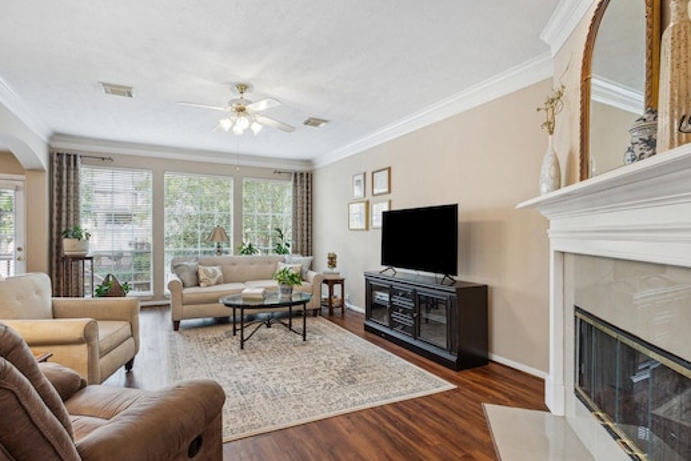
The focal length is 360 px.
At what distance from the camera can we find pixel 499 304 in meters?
3.52

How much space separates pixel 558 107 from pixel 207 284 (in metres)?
4.36

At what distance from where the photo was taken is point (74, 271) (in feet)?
16.8

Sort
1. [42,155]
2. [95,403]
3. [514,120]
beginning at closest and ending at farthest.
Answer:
[95,403] < [514,120] < [42,155]

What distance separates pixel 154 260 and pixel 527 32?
585 cm

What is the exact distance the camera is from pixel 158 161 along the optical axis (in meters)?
5.96

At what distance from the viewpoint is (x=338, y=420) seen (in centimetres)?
234

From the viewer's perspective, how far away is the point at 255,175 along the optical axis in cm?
678

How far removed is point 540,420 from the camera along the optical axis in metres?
2.37

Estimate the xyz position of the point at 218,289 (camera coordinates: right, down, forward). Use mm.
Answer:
(-1731, 805, 4714)

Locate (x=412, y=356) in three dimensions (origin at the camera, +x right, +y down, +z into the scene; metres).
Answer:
(0.65, 1.27, 3.65)

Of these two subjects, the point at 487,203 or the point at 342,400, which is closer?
the point at 342,400

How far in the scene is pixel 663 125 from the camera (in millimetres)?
1316

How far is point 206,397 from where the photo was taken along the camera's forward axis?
1.34 meters

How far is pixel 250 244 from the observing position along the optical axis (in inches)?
258

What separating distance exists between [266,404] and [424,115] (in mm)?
3535

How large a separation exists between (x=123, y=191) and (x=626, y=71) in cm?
635

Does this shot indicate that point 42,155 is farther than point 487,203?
Yes

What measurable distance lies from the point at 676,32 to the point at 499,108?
234 centimetres

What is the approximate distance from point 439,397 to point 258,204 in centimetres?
507

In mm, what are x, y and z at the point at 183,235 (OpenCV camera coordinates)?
(-2891, 91, 6195)

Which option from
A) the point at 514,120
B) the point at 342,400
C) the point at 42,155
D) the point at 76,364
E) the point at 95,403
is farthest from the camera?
the point at 42,155
